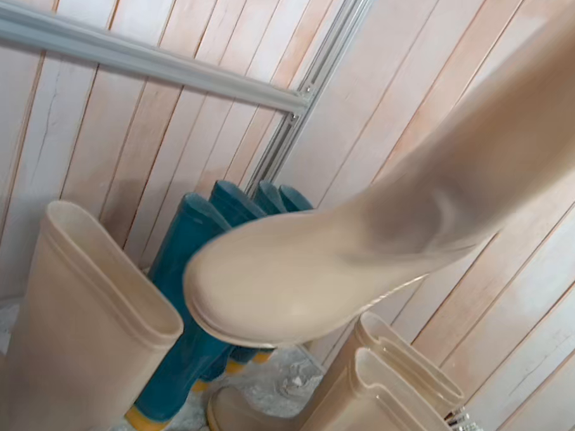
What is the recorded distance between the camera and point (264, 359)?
0.77 metres

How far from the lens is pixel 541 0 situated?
0.66m

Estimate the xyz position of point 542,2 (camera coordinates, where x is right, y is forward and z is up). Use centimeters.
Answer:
(41.4, 65.4, 32.2)

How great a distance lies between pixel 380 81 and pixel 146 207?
0.48 metres

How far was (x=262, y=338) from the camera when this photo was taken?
0.971 feet

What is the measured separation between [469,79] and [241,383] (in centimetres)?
62.3

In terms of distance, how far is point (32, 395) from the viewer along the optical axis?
0.41m

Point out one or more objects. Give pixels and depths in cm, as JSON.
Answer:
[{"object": "beige boots", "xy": [80, 327], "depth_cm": 36.7}]

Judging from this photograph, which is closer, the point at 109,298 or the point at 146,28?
the point at 109,298

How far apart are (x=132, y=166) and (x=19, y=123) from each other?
17.6 cm

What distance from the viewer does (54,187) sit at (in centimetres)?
61.4

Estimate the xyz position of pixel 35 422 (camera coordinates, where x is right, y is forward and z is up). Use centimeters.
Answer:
(-23.3, 41.8, -18.1)

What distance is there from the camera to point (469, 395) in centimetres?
76.1

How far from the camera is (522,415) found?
0.72 meters

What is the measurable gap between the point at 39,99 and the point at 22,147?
6.2 centimetres

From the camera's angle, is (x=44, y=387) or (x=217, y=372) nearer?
(x=44, y=387)

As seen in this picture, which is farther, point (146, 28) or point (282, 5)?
point (282, 5)

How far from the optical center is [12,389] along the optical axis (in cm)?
42.9
